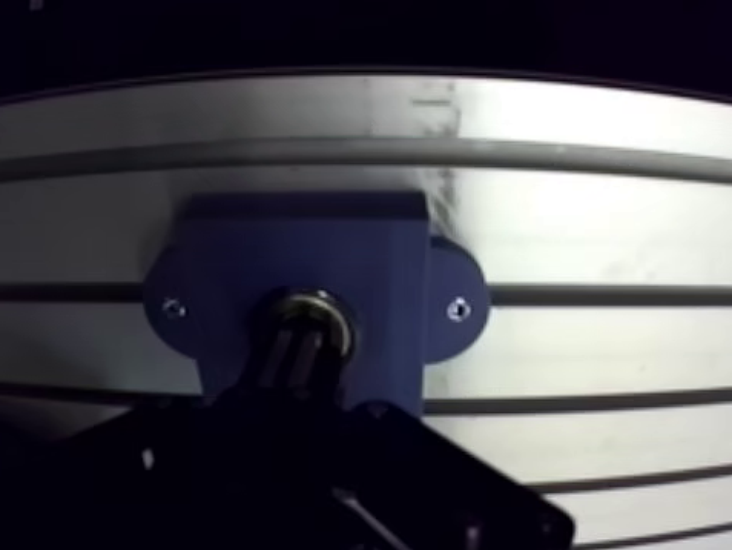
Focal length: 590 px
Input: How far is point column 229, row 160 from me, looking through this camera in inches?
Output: 7.3
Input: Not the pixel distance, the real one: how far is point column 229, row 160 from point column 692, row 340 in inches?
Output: 7.3
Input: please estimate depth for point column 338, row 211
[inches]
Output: 6.6
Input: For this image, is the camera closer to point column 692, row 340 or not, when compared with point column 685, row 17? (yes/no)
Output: No.
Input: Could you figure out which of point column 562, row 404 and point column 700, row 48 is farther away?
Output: point column 562, row 404
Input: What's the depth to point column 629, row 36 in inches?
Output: 6.4
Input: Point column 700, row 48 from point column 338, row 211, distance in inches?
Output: 5.2
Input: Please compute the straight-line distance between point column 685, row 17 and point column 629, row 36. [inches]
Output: 0.9
